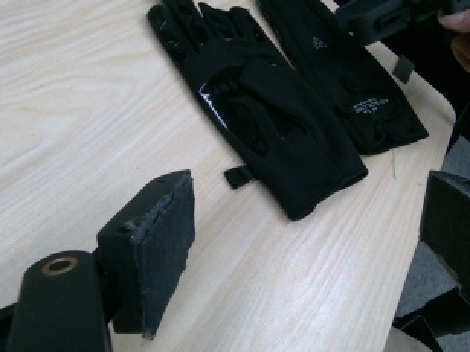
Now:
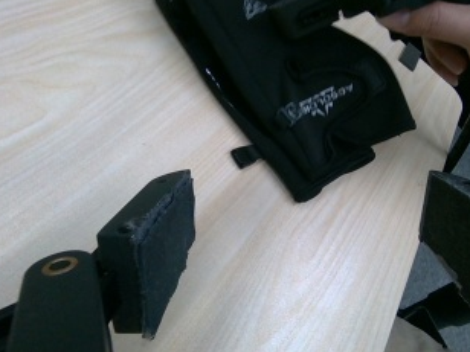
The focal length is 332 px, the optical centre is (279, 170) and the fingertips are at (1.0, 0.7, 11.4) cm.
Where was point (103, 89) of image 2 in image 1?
[98, 114]
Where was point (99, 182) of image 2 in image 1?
[94, 207]
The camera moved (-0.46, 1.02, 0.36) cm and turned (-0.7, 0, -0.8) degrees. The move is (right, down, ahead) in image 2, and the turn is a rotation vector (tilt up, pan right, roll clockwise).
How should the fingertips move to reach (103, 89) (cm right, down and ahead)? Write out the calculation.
In image 1: (98, 114)
Lens distortion: small
Corrected for the turn = (98, 114) rotated by (0.7, 0, 0.8) degrees = (98, 107)
Parallax in y = 107 - 89 = 18 px
Pixels from centre = 107 - 170 = -63 px
Depth = (focal length * move down - pixels from centre * move ahead) / parallax = (332 * 1.02 - (-63) * 0.36) / 18 = (338.64 - (-22.68)) / 18 = 361.32 / 18 = 20.1 cm
Right of the camera: about -10.8 cm
Down from the camera: about -5.0 cm
From the fingertips = (right, down, depth) - fingertips = (-10.8, -5.0, 20.1) - (1.0, 0.7, 11.4) = (-11.8, -5.7, 8.7) cm
Would closing now pinch that exact spot? no
